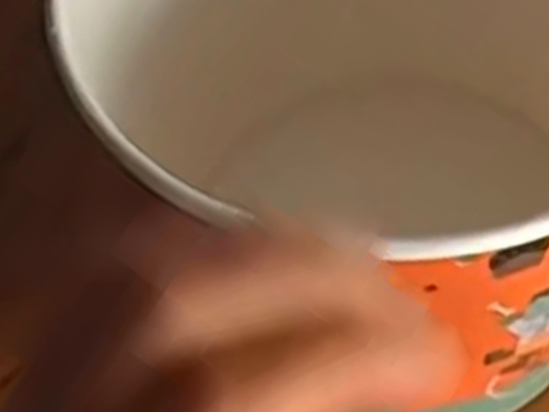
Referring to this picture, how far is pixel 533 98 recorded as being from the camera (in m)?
0.42

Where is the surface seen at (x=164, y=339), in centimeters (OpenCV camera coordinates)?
(-1.7, 2.1, 20.2)

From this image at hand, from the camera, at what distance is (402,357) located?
20.5 centimetres

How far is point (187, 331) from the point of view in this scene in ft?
0.66

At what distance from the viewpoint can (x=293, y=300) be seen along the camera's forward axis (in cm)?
20.3

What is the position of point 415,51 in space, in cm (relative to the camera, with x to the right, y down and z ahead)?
(4.6, -5.0, 41.4)

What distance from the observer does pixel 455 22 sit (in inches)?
16.12

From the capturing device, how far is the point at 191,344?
20.1cm

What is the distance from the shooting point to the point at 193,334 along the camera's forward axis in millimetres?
201

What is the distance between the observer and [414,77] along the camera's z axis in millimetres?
420

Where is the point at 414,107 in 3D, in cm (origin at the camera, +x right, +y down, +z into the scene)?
(4.7, -3.3, 42.6)

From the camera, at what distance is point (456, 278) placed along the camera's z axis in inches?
10.92
